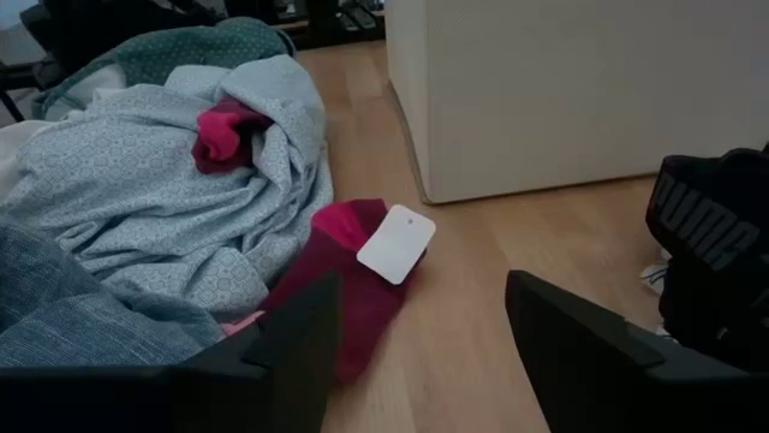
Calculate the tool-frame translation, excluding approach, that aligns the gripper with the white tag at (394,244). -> Left 0.5 cm, then down 5.3 cm.
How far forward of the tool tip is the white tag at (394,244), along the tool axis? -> 14.3 cm.
